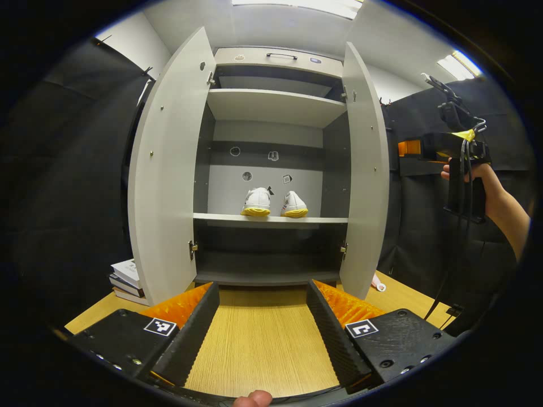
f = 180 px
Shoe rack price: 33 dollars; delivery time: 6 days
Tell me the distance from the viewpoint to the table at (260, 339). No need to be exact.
14 inches.

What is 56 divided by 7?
56 divided by 7 is 8.

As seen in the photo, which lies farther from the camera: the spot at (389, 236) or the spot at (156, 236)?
The spot at (389, 236).

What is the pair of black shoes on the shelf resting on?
The shoes are white, not black.

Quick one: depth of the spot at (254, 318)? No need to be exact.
18 inches.

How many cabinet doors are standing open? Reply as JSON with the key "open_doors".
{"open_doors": 2}

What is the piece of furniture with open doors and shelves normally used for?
It is normally used for storing things.

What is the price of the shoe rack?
The shoe rack costs 33 dollars.

